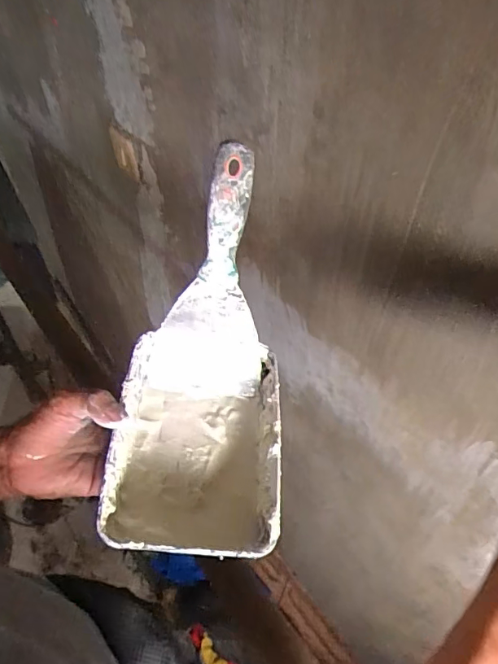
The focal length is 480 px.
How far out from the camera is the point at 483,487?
1.728ft

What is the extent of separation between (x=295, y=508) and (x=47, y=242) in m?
1.233

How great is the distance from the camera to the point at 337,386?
67.7 centimetres

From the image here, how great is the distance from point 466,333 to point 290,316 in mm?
298

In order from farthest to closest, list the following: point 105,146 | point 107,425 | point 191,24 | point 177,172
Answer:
point 105,146
point 177,172
point 191,24
point 107,425

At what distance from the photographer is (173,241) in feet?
2.953

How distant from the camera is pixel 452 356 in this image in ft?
1.543

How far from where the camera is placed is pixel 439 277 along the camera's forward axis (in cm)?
44.7

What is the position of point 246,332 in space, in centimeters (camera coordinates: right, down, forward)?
(-0.2, 0.0, 40.4)

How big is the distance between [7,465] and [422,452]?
45.7 centimetres

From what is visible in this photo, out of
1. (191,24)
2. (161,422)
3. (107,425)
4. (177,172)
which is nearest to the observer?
(107,425)

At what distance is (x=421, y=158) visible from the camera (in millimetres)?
412

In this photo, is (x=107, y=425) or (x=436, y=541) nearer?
(x=107, y=425)

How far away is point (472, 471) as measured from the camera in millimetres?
529

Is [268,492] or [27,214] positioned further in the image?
[27,214]

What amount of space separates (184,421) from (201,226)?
20.38 inches

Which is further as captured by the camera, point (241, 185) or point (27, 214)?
point (27, 214)

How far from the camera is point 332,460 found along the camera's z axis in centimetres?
79.7

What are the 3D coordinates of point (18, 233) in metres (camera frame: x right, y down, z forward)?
(-0.835, -0.358, 1.730)

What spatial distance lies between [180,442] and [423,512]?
417 mm

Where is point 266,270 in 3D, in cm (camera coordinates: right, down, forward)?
(2.6, -9.1, 70.4)

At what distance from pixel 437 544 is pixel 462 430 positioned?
0.226 metres

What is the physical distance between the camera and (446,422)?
20.75 inches
